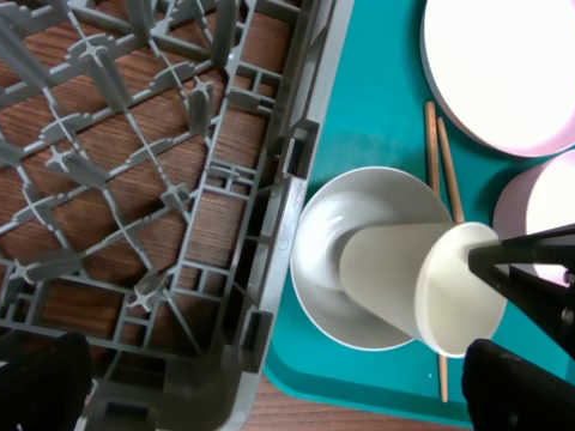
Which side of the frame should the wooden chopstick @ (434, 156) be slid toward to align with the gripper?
Left
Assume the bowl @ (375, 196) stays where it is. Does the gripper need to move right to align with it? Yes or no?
Yes
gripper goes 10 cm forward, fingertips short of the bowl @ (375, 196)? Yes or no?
Yes
